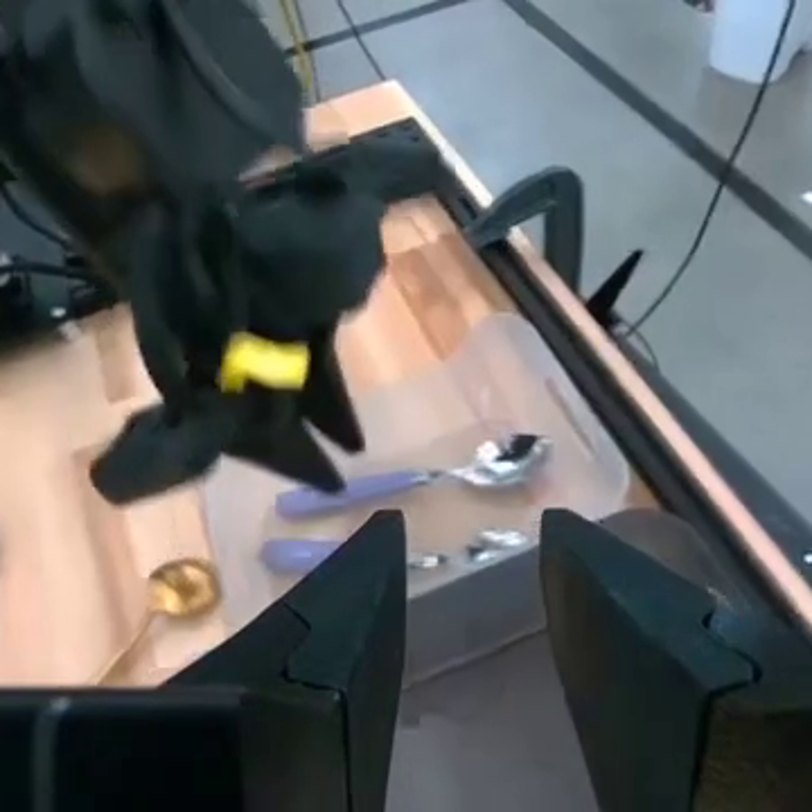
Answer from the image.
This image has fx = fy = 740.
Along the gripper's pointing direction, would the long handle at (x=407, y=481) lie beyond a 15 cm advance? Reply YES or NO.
YES
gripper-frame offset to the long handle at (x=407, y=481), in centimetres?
left 1.5 cm; down 14.0 cm; forward 30.1 cm
